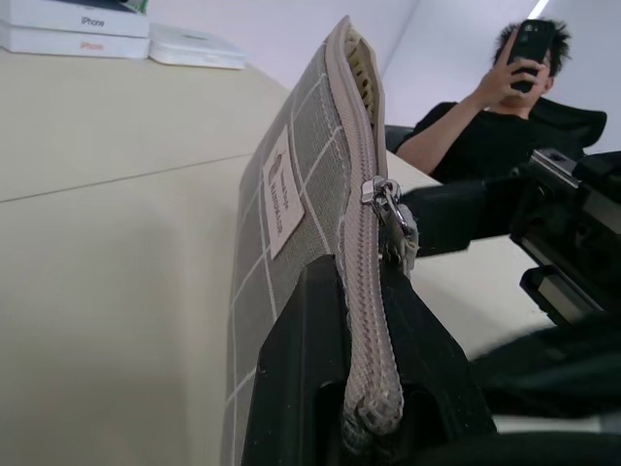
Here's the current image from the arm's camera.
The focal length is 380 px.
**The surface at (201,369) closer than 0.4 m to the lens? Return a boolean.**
true

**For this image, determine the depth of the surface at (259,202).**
0.163 m

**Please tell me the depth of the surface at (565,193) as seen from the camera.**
0.127 m

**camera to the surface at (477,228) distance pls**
0.144 m

